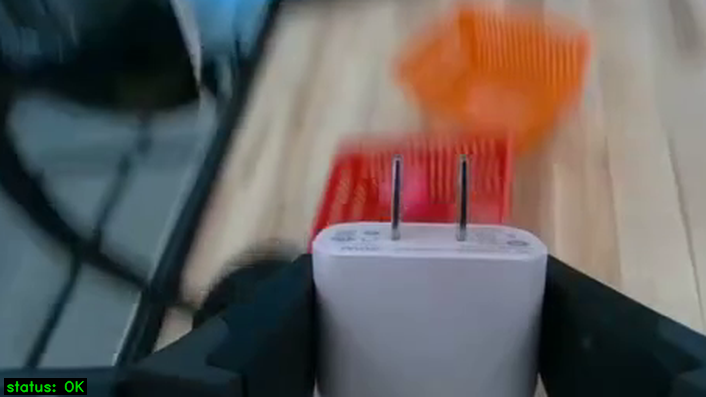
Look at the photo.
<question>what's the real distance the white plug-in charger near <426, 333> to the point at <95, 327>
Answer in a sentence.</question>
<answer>The distance separating the white plug-in charger near <426, 333> and the point at <95, 327> is roughly 1980 millimetres.</answer>
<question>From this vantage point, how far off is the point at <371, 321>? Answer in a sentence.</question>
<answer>The point at <371, 321> sits 87 millimetres from the camera.</answer>
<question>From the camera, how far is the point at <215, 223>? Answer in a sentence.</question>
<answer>The point at <215, 223> sits 543 millimetres from the camera.</answer>
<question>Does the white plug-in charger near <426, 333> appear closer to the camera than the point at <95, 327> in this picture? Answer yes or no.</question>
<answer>Yes.</answer>
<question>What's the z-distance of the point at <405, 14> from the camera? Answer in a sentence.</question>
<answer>The point at <405, 14> is at a depth of 618 millimetres.</answer>
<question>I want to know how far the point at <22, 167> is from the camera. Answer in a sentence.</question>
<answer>Measured from the camera, the point at <22, 167> is 280 millimetres away.</answer>
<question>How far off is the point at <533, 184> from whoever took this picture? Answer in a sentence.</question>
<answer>In this image, the depth of the point at <533, 184> is roughly 413 millimetres.</answer>
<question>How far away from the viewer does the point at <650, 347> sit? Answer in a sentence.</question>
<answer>From the viewpoint of this photo, the point at <650, 347> is 64 millimetres away.</answer>
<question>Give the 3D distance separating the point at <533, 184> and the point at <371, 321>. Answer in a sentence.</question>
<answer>The vector from the point at <533, 184> to the point at <371, 321> has a length of 359 millimetres.</answer>
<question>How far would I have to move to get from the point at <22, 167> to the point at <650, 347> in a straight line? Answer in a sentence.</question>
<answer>Measured point to point, the point at <22, 167> and the point at <650, 347> are 308 millimetres apart.</answer>
